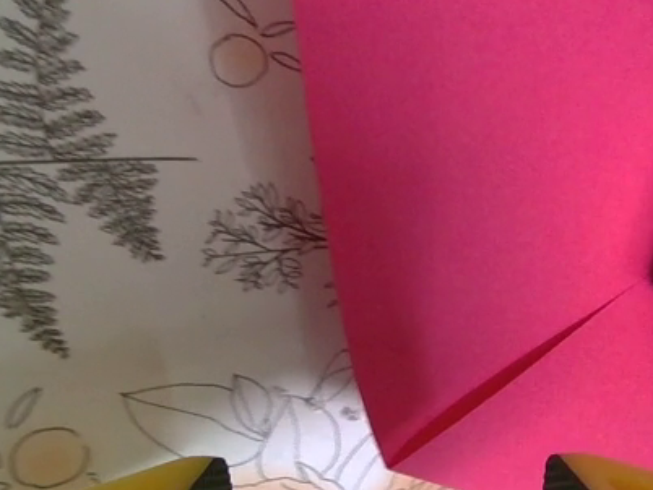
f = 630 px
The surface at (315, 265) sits 10.9 centimeters from the camera.
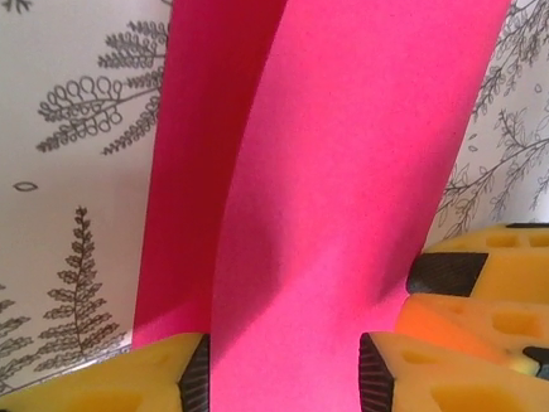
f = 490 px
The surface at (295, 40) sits 9.0 centimeters from the camera.
